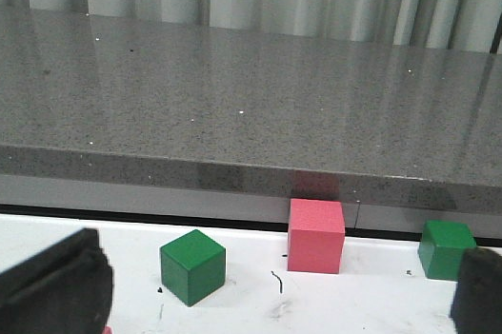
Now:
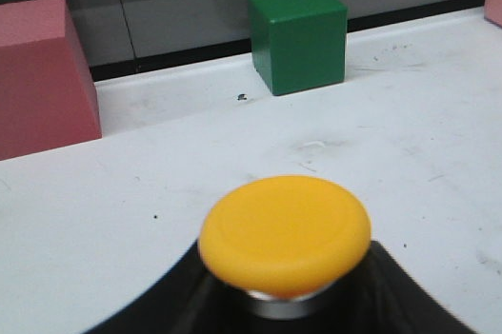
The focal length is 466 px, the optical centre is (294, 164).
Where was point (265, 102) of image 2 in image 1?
[421, 280]
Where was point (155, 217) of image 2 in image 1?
[363, 328]
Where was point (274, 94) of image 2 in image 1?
[426, 277]
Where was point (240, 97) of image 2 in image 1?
[408, 272]
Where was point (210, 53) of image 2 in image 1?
[394, 236]
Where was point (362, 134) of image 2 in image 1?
hidden
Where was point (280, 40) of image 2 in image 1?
[438, 254]
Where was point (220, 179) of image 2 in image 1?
[393, 319]
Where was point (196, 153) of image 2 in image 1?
[383, 300]
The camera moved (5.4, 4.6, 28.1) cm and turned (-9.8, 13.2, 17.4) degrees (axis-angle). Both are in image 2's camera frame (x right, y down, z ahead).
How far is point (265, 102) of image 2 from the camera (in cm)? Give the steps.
In image 1: (421, 280)
Lens distortion: small
With the camera's turn undone = (421, 280) rotated by (9.8, -13.2, -17.4) degrees = (326, 171)
Disparity in y = 171 - 102 = 69 px
Pixels from centre = 171 - 164 = 7 px
Depth = (focal length · move down - pixels from centre · move ahead) / disparity = (466 · 4.6 - 7 · 28.1) / 69 = (2143.6 - 196.7) / 69 = 1946.9 / 69 = 28.2 cm
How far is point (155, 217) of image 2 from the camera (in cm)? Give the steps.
In image 1: (363, 328)
Lens distortion: small
With the camera's turn undone = (363, 328) rotated by (9.8, -13.2, -17.4) degrees = (287, 231)
Disparity in x = 287 - 155 = 132 px
Pixels from centre = 287 - 294 = -7 px
Depth = (focal length · move right - pixels from centre · move ahead) / disparity = (466 · 5.4 - (-7) · 28.1) / 132 = (2516.4 - (-196.7)) / 132 = 2713.1 / 132 = 20.6 cm
